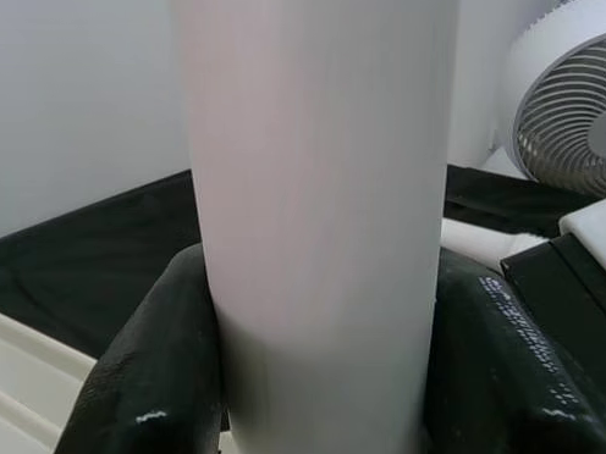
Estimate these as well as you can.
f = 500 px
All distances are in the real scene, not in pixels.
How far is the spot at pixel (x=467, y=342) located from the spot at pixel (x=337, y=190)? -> 2.7 centimetres
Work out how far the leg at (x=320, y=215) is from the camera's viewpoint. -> 6.0 centimetres
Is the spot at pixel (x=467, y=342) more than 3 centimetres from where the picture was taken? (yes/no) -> yes
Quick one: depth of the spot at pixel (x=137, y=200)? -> 65.7 centimetres
